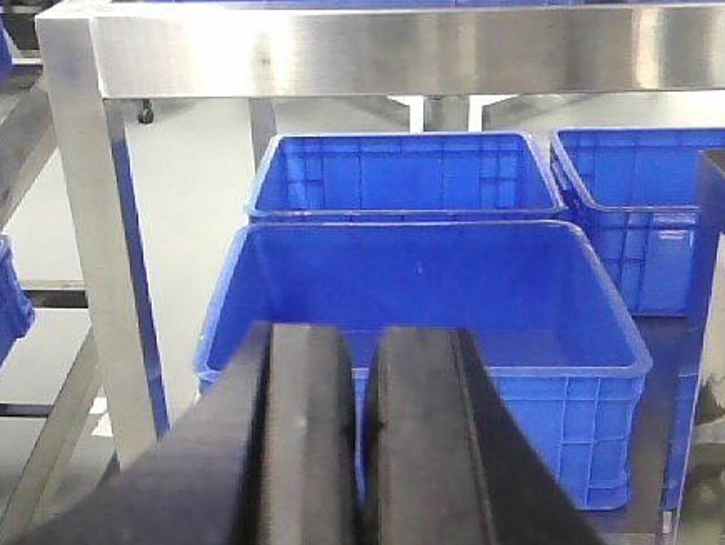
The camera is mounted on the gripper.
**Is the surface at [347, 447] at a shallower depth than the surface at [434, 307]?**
Yep.

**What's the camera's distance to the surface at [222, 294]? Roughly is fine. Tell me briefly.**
About 0.87 metres.

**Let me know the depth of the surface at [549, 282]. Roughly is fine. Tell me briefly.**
Its depth is about 1.03 metres.

